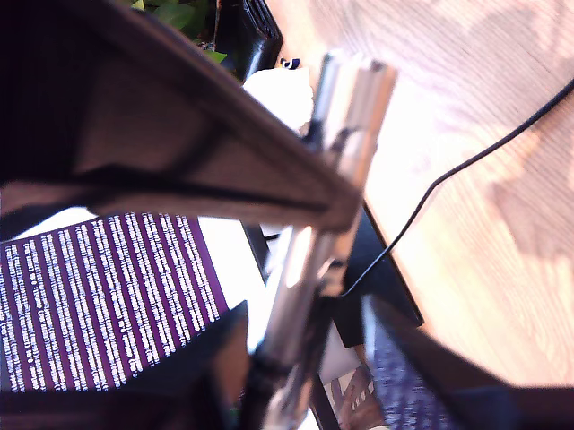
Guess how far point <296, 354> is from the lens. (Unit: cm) I'd say 9.8 centimeters.
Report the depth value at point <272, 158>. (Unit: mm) That's 83 millimeters.
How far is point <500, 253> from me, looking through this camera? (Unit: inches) Close to 11.9 inches.
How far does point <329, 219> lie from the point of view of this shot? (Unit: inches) About 3.4 inches from the camera.
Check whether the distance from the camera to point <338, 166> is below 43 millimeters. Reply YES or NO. NO.
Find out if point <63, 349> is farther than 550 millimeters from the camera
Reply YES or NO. NO.
